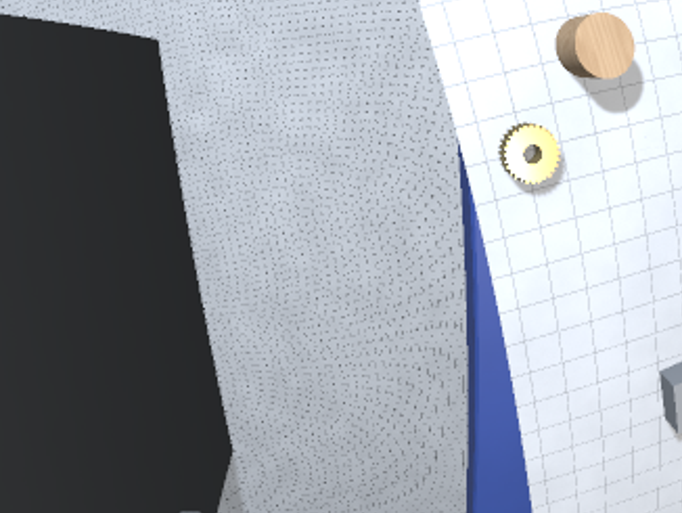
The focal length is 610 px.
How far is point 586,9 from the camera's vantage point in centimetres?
30.5

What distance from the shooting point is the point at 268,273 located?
1.050 metres

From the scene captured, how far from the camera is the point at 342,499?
1.191 metres

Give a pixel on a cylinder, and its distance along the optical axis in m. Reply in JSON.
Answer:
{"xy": [595, 47], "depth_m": 0.284}

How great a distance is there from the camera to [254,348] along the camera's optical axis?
1.091 m

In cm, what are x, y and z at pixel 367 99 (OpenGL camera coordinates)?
(4.4, 25.5, -96.8)

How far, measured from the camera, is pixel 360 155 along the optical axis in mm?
994

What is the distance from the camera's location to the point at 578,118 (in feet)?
1.060

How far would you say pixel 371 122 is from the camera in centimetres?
97.8

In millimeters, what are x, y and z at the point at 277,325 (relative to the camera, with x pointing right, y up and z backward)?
(-114, -123, -1078)

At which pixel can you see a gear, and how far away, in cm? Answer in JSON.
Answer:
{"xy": [538, 160], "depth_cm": 31.9}

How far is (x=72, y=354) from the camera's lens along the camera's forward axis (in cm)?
53.7
